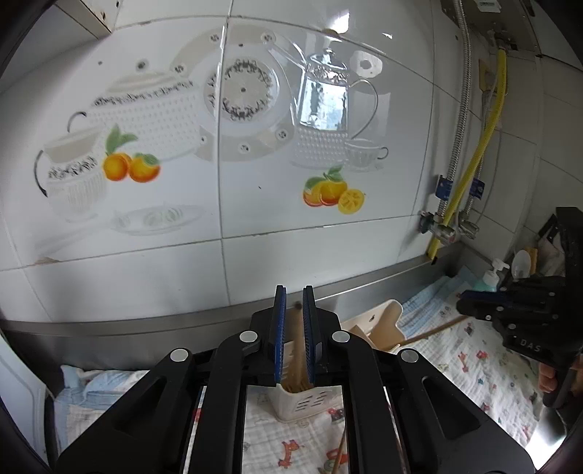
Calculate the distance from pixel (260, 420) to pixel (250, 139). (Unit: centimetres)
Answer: About 36.4 cm, straight-line.
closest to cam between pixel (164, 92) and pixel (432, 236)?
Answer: Pixel (164, 92) is nearer.
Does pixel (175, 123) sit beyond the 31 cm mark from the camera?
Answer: nope
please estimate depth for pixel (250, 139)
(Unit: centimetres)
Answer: The depth is 21.1 cm.
